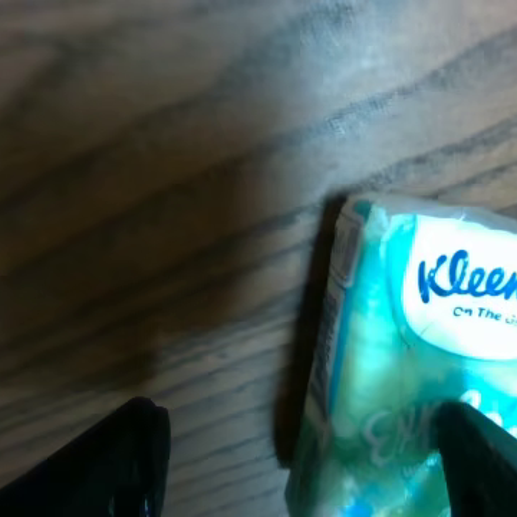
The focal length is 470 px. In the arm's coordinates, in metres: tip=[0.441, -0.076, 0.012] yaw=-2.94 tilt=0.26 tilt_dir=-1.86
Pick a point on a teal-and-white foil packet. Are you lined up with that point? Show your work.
Teal-and-white foil packet: at (470, 295)
Going straight down, the gripper lands at: (294, 412)
Offset right in the image ≈ 0.030 m
Offset up in the image ≈ 0.029 m
Image right, in the arm's axes = (cos(yaw), sin(yaw)) = (cos(-2.94), sin(-2.94)) = (-0.980, -0.200)
Image up, in the arm's axes = (-sin(yaw), cos(yaw)) = (0.200, -0.980)
Move = offset right × image right + offset up × image up = 0.030 × (-0.980, -0.200) + 0.029 × (0.200, -0.980) = (-0.024, -0.034) m
New position = tip + move = (0.441, -0.076) + (-0.024, -0.034) = (0.417, -0.110) m
Length of the move = √((-0.024)² + (-0.034)²) = 0.042 m
Lined up (within 0.02 m)? 0.042 ≥ 0.02, so no
